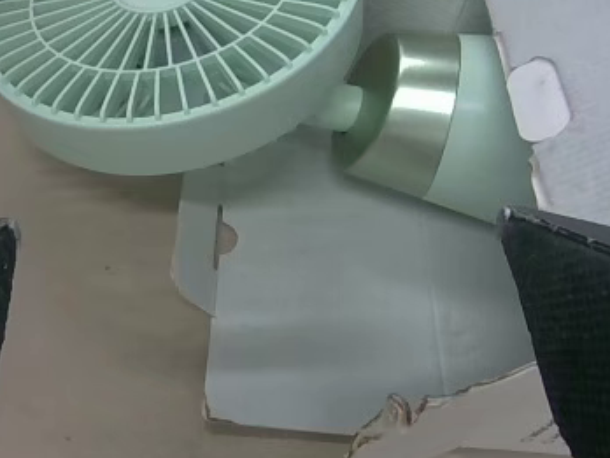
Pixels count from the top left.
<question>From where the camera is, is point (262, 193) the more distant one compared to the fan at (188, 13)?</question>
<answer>Yes</answer>
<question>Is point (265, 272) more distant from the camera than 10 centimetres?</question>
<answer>Yes</answer>
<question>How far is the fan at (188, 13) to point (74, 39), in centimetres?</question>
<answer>Estimated: 4.2 centimetres.</answer>
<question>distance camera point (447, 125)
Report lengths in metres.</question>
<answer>Estimated at 0.251 metres.</answer>
